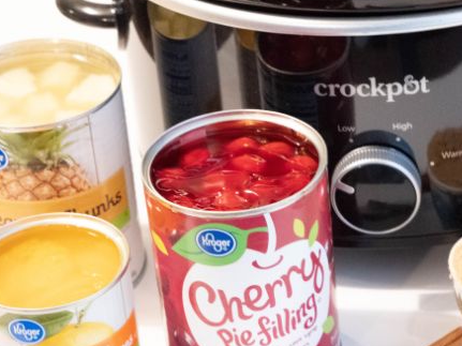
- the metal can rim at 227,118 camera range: 98.7 centimeters.
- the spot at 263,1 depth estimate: 96.2 centimeters.
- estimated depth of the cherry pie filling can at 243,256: 93.3 centimeters.
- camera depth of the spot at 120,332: 94.7 centimeters.
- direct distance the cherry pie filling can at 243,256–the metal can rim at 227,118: 8.1 centimeters.
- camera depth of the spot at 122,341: 95.1 centimeters.
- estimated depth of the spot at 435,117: 99.8 centimeters.
